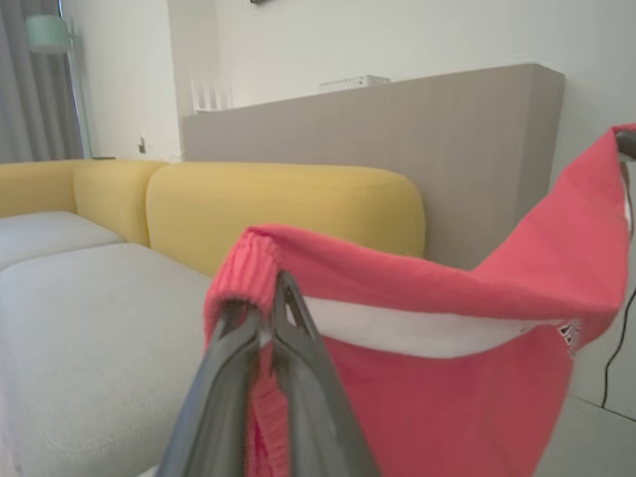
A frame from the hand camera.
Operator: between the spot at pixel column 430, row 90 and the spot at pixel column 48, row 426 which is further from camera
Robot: The spot at pixel column 430, row 90.
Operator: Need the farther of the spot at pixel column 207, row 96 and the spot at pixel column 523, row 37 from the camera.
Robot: The spot at pixel column 207, row 96.
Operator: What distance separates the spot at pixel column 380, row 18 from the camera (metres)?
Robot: 1.27 metres.
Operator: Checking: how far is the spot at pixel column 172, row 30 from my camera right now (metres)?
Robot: 1.65 metres.
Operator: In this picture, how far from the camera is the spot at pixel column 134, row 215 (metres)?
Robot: 1.55 metres.
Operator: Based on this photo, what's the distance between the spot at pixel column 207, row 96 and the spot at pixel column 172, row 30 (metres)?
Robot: 0.33 metres.
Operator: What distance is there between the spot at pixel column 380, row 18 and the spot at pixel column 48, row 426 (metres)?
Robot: 1.43 metres.
